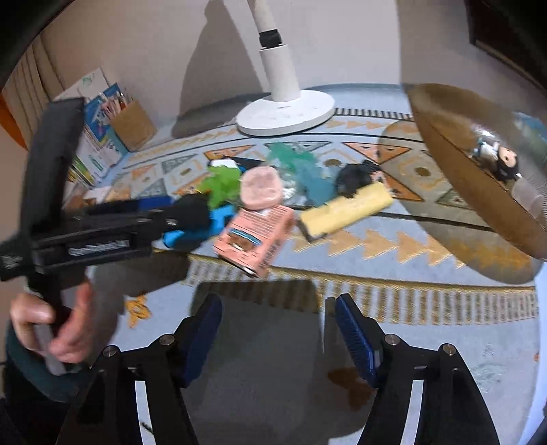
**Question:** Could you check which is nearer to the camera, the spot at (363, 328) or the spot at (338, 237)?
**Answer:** The spot at (363, 328)

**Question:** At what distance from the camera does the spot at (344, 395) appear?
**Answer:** 10.1 centimeters

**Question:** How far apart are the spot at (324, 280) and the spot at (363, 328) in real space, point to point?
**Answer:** 6.7 centimeters

